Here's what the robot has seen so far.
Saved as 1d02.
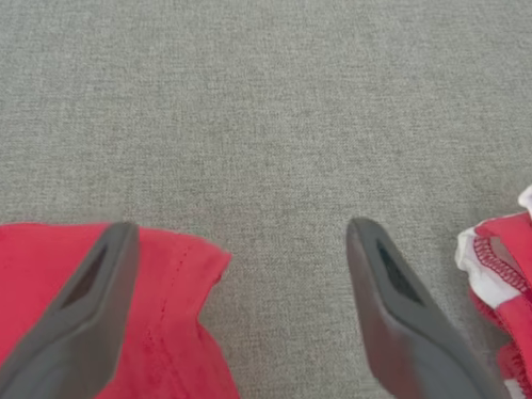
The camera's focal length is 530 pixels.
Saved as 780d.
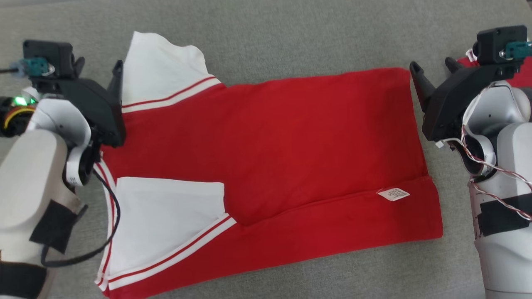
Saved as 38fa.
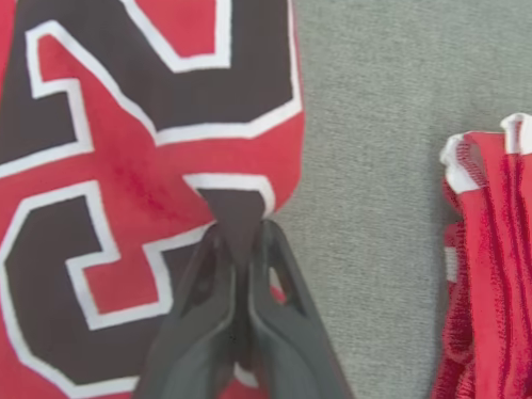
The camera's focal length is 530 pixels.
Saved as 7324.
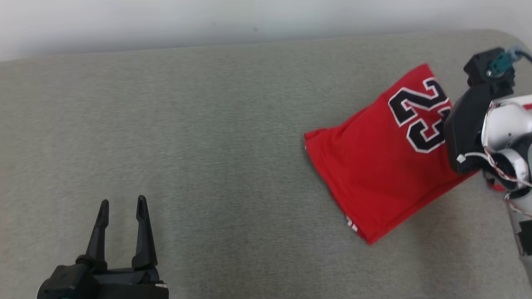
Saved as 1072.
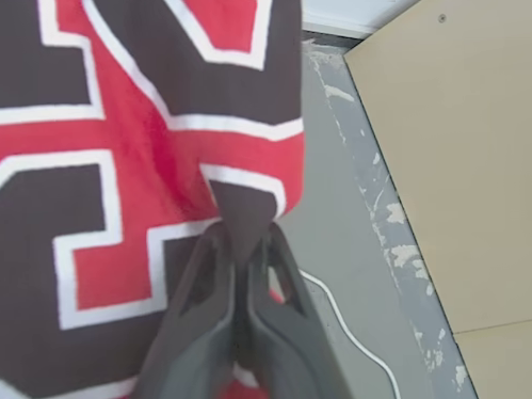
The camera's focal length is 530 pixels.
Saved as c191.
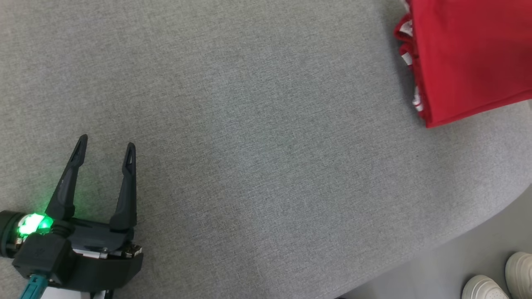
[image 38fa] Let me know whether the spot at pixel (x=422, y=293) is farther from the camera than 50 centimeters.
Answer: No.
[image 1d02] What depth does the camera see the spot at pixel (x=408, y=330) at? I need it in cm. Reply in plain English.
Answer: The distance from the camera to the spot at pixel (x=408, y=330) comes out to 8.2 centimeters.
